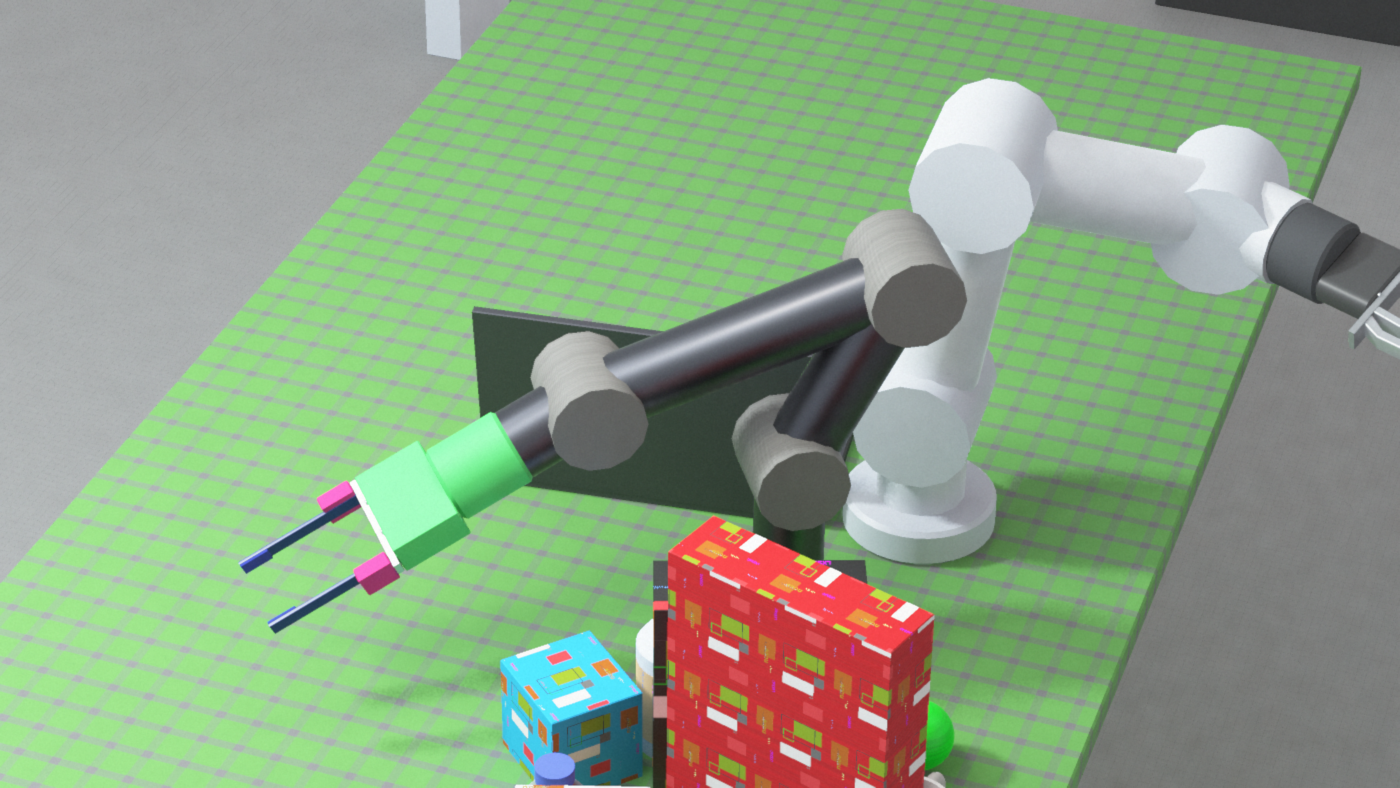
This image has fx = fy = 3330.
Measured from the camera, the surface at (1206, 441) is 3.07 meters away.
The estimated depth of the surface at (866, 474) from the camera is 2.96 meters.
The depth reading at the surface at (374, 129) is 5.21 meters.
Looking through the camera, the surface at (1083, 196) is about 2.74 meters away.
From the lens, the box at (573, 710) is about 2.60 meters away.
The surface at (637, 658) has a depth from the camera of 2.65 meters.
